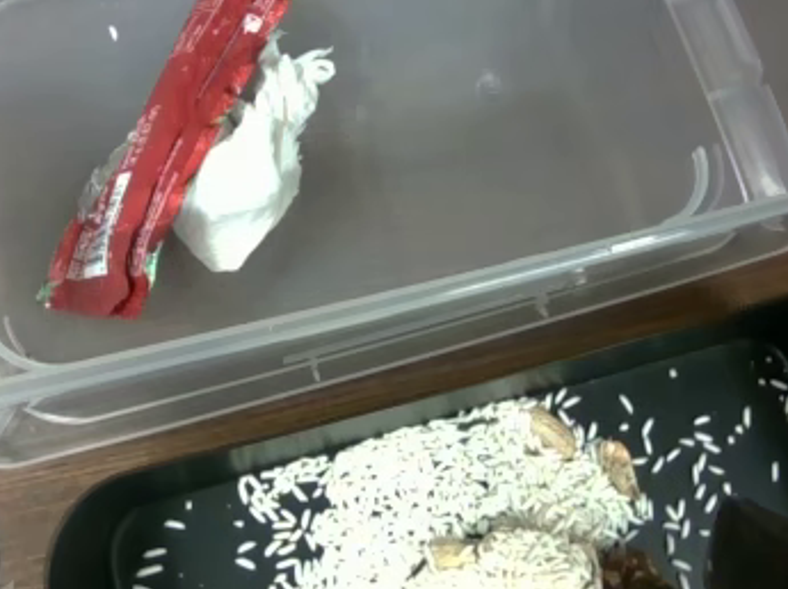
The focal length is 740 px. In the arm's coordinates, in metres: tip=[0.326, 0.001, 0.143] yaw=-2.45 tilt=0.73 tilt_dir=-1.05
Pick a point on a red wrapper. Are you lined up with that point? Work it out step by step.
Red wrapper: pixel (115, 234)
Going straight down, the gripper lands at: (281, 499)
Error right in the image ≈ -0.052 m
Error up in the image ≈ 0.073 m
Image right, in the arm's axes = (cos(yaw), sin(yaw)) = (cos(-2.45), sin(-2.45)) = (-0.770, -0.638)
Image up, in the arm's axes = (-sin(yaw), cos(yaw)) = (0.638, -0.770)
Move = error right × image right + error up × image up = -0.052 × (-0.770, -0.638) + 0.073 × (0.638, -0.770) = (0.087, -0.023) m
Target = tip + move = (0.326, 0.001) + (0.087, -0.023) = (0.413, -0.022) m
Distance to move = √(0.087² + (-0.023)²) = 0.090 m
Lined up (within 0.02 m)? 0.090 ≥ 0.02, so no
